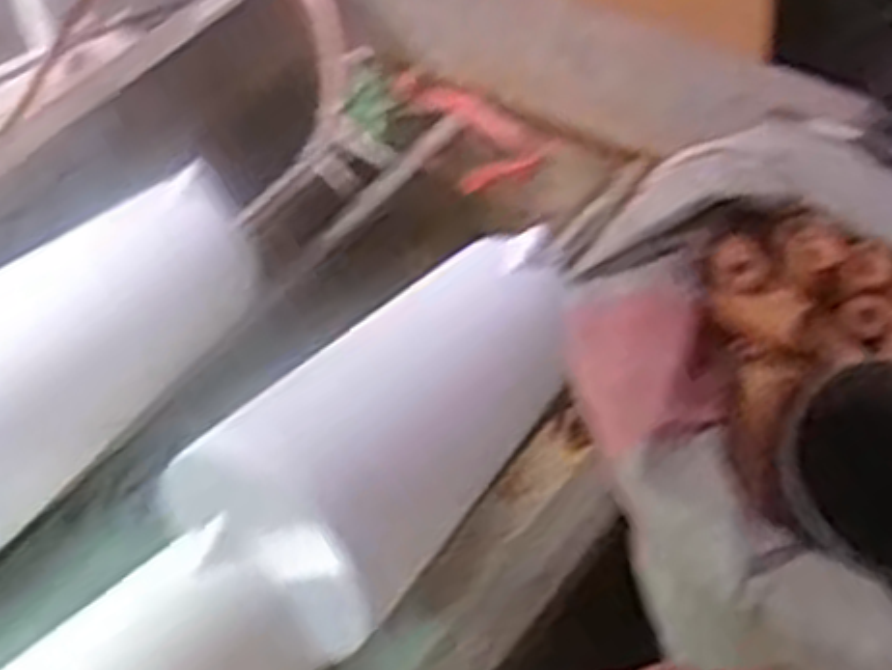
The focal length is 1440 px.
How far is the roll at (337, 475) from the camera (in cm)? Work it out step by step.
Edge pixels: (543, 236), (257, 569)
Actual span ≈ 22.6 cm
Span in the image = sqrt((543 - 257)^2 + (569 - 236)^2) = 439 px
Distance = focal length * actual span / span in the image = 1440 * 22.6 / 439 = 74.1 cm
